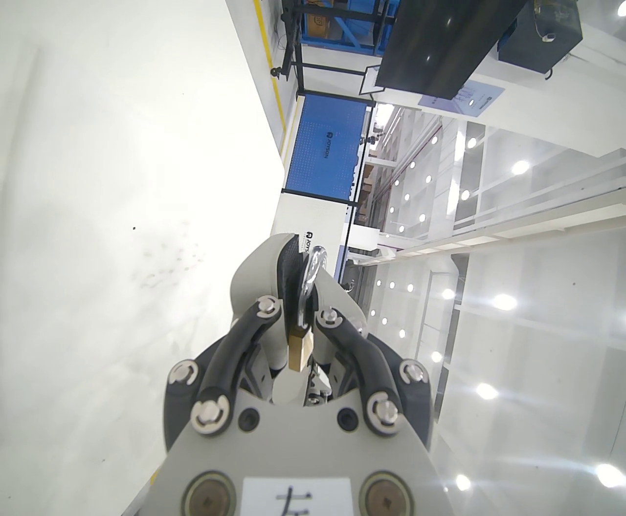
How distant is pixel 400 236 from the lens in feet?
20.704

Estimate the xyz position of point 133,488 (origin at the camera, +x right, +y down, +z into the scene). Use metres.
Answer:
(-0.221, 0.300, 0.271)

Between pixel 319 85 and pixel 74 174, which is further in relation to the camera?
pixel 319 85

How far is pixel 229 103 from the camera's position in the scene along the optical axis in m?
0.276

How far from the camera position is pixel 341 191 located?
3.352 meters

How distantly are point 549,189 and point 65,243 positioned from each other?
6.314 metres

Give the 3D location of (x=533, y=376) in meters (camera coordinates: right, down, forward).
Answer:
(4.270, 2.200, 4.000)

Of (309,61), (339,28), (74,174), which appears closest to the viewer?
(74,174)

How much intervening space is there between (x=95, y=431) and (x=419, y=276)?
22.737 feet

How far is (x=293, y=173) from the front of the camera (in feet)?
11.156

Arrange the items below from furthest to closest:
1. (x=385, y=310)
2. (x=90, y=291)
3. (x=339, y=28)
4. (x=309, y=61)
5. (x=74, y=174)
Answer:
(x=385, y=310) → (x=309, y=61) → (x=339, y=28) → (x=90, y=291) → (x=74, y=174)

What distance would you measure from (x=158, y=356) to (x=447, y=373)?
6.848 m

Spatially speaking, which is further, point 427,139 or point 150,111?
point 427,139

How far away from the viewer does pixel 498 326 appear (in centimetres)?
468.2

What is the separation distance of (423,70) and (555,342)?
5028mm

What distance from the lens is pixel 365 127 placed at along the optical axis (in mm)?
3333

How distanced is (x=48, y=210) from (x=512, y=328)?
20.670ft

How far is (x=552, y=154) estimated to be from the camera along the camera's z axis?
3.885 meters

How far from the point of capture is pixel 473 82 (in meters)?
2.667

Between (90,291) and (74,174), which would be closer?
(74,174)

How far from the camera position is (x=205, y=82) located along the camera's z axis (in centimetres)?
22.0

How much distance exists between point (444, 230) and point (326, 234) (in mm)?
3708

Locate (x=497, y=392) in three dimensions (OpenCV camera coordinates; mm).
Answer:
(3929, 2737, 4473)
